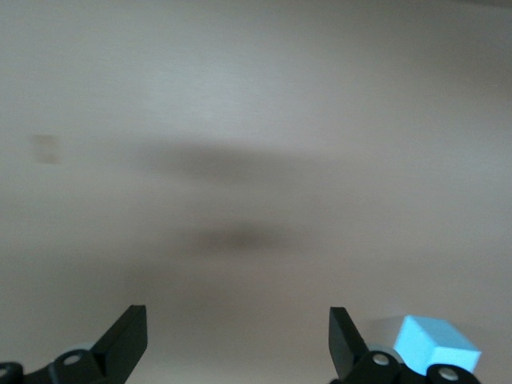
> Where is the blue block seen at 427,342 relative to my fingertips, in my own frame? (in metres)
Right 0.217m, then down 0.135m, then forward 0.201m
